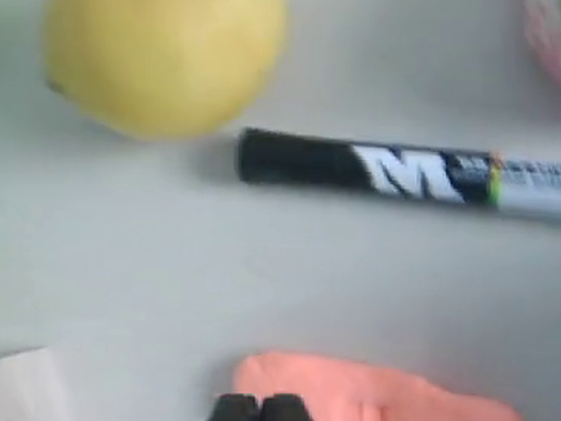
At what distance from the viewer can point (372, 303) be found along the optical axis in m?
0.236

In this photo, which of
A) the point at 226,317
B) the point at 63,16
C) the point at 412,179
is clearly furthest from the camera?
the point at 226,317

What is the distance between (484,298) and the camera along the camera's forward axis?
230 mm

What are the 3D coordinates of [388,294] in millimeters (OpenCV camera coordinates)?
(33, 26, 235)

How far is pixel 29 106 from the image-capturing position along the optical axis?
257 mm

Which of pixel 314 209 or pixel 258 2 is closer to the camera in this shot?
pixel 258 2

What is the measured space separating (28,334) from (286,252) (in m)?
0.095

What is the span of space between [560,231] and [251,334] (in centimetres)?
9.9

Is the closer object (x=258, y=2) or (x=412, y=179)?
(x=258, y=2)

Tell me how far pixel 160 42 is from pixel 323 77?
0.210 feet

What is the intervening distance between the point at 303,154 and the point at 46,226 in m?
0.094

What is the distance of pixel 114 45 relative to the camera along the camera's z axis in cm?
19.1

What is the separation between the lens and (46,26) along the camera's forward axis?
205 millimetres

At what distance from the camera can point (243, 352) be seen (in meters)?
0.244

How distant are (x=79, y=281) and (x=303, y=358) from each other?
0.268ft

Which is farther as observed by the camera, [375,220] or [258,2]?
[375,220]

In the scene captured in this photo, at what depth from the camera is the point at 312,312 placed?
0.240 m

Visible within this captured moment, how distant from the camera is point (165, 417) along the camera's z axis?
24.9cm

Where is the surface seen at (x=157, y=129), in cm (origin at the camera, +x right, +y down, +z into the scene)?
(-3.4, -2.2, 20.9)

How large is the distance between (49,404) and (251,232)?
0.087 meters

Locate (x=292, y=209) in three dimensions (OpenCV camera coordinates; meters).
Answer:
(0.004, 0.000, 0.240)

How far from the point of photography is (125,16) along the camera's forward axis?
0.620ft

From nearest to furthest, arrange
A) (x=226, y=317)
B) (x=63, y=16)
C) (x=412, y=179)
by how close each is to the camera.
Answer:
(x=63, y=16), (x=412, y=179), (x=226, y=317)
